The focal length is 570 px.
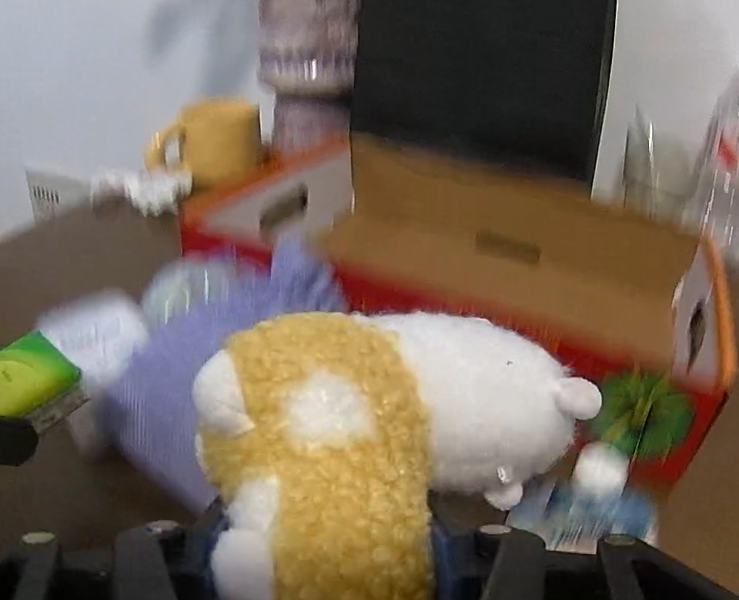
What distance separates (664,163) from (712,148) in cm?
6.6

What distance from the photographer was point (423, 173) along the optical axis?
19.79 inches

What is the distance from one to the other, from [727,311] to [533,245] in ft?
0.680

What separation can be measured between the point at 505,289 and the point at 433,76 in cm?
24.3

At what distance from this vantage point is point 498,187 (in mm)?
473

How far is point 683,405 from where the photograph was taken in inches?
9.49

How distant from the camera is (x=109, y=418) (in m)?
0.247

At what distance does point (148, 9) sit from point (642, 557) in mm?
1005

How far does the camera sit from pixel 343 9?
1.897 feet

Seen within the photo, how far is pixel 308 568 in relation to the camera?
0.329 ft

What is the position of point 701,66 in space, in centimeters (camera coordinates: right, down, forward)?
(34.9, -25.4, 49.5)

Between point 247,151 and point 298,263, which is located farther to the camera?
point 247,151

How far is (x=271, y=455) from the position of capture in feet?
0.407

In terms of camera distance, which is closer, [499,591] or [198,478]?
[499,591]

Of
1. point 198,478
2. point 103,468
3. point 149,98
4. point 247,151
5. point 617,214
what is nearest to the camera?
point 198,478

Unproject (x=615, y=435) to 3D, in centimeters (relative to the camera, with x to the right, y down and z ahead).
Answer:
(12.6, 6.5, 26.7)

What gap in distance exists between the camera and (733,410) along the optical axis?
1.071 feet

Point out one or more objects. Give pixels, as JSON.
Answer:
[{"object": "yellow-and-white plush toy", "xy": [352, 413]}]
